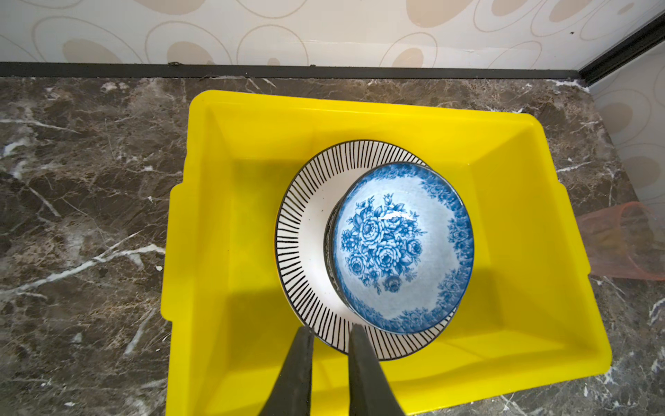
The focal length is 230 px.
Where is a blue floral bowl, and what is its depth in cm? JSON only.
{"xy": [398, 240], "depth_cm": 22.1}
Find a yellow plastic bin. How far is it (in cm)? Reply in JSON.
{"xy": [525, 337], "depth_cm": 26.8}
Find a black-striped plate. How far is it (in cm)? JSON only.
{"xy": [322, 182], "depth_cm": 25.5}
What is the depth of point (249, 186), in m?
0.28
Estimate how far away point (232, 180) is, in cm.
27.2
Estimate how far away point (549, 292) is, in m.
0.25
